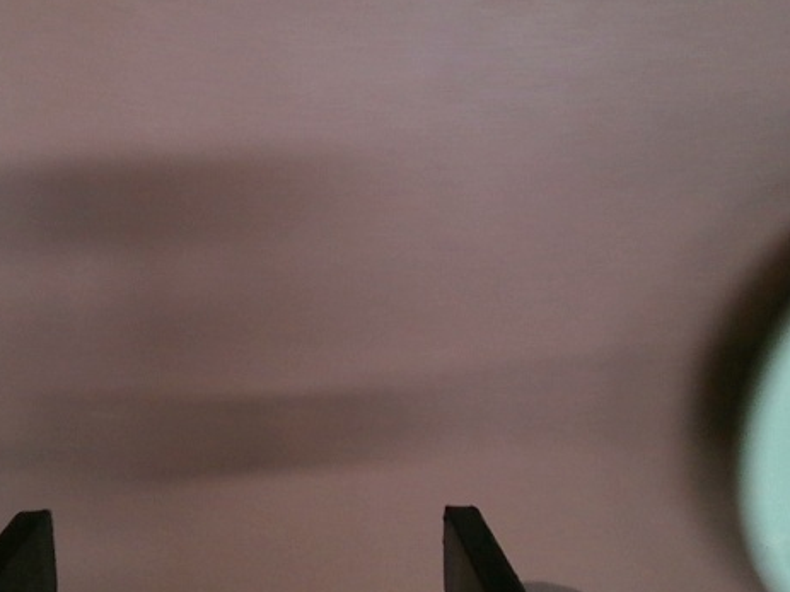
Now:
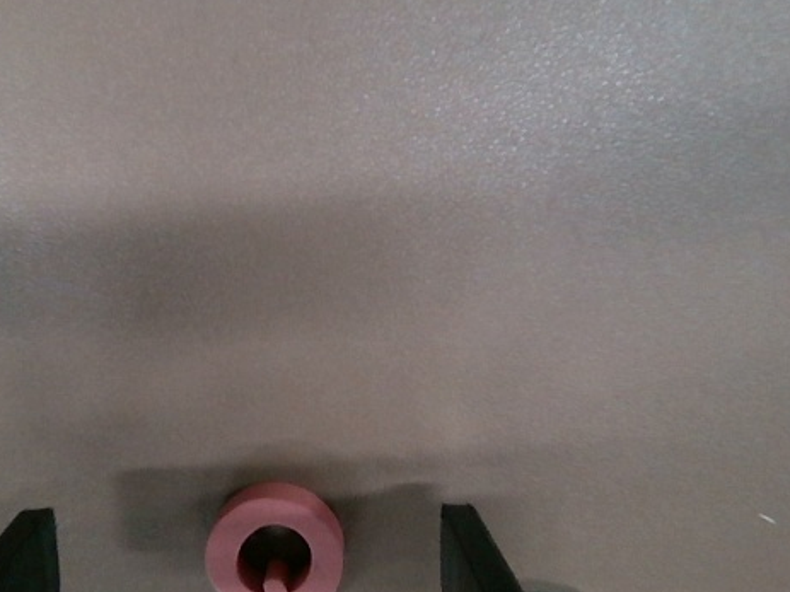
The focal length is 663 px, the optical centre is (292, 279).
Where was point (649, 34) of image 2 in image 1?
[1, 96]
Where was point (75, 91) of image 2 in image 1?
out of view
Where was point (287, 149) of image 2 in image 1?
out of view
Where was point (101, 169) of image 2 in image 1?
out of view
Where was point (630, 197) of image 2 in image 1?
out of view
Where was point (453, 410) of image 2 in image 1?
out of view
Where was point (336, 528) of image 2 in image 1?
out of view
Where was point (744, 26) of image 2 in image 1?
[60, 95]
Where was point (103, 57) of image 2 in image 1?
out of view
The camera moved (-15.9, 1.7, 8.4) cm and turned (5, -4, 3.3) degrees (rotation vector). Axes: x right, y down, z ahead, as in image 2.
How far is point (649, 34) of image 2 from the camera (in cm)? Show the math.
In image 1: (1, 96)
Lens distortion: small
Corrected for the turn = (1, 96) rotated by (-5, 4, -3.3) degrees = (52, 176)
Disparity in x = 52 - 649 = -597 px
Pixels from centre = 52 - 292 = -240 px
Depth = (focal length * move right - pixels from centre * move ahead) / disparity = (663 * (-15.9) - (-240) * 8.4) / (-597) = (-10541.7 - (-2016)) / (-597) = -8525.7 / (-597) = 14.3 cm
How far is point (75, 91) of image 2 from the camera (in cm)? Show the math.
In image 1: out of view, so can't triangulate
Estimated depth: about 15.0 cm
